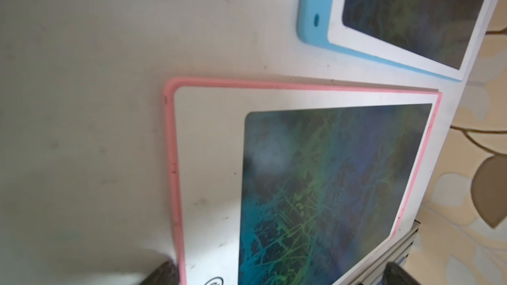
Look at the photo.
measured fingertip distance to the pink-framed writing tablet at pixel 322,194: 6 cm
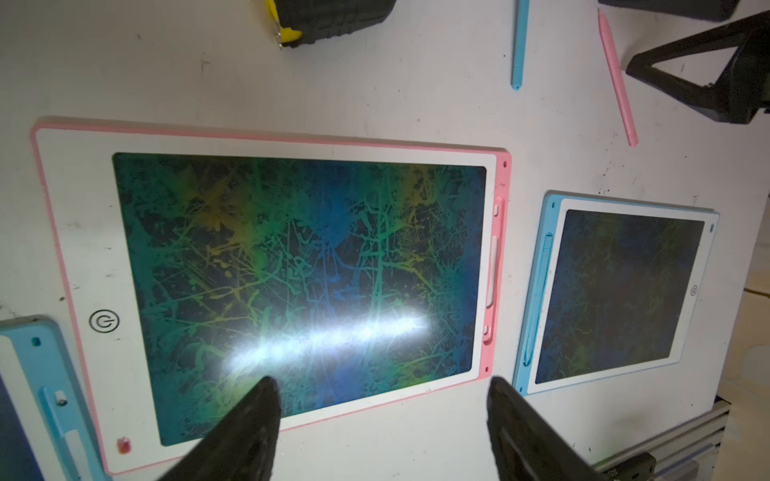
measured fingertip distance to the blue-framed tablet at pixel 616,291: 32 cm
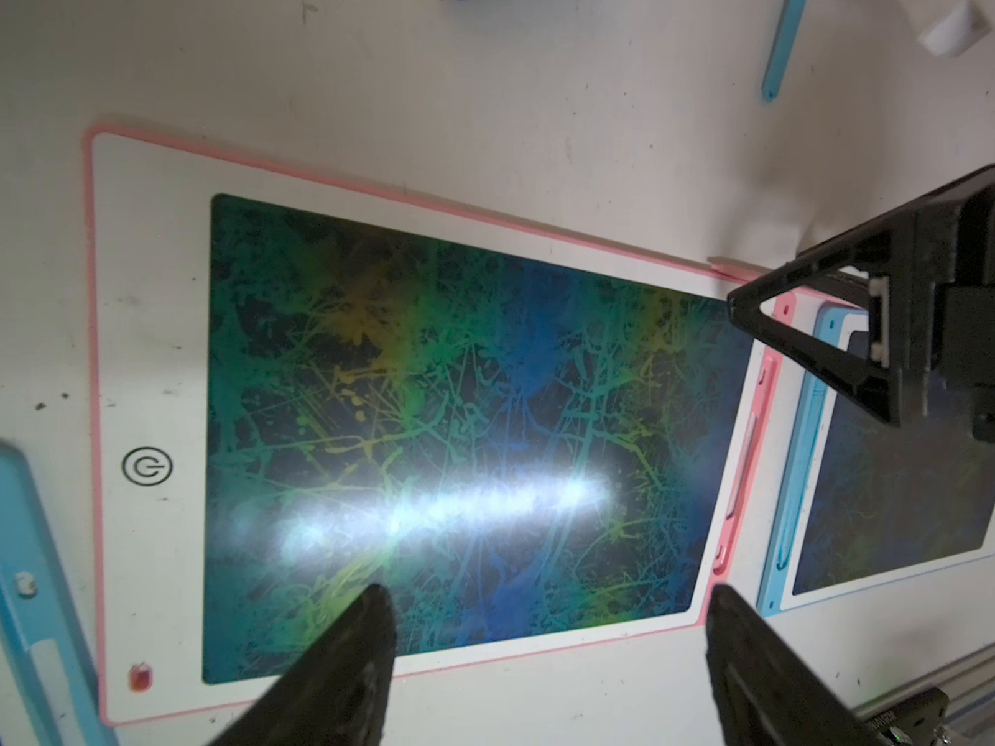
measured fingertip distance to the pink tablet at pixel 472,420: 9 cm
